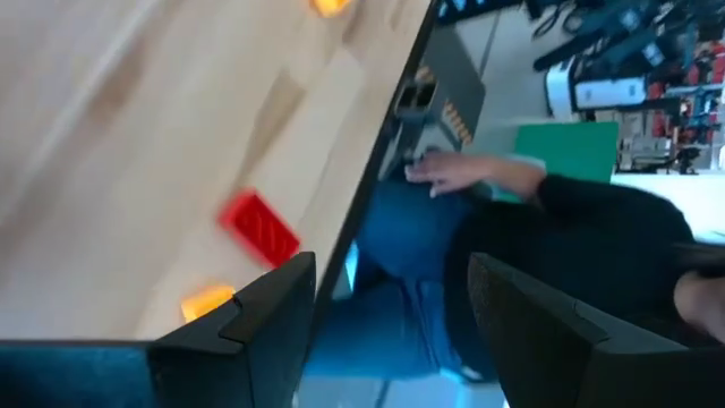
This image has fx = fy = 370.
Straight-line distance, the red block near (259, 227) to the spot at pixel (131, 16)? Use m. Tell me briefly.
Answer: 0.156 m
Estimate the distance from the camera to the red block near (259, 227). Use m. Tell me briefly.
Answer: Close to 0.275 m.
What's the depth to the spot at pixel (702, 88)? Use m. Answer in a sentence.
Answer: The camera is 2.979 m from the spot at pixel (702, 88).
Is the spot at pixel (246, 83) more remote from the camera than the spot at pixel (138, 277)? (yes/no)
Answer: Yes.
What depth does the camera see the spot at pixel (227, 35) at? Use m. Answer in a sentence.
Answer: It's 0.270 m away.
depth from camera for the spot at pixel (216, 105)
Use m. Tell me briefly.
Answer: 0.269 m or so.
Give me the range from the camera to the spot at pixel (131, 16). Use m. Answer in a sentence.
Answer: The spot at pixel (131, 16) sits about 0.224 m away.
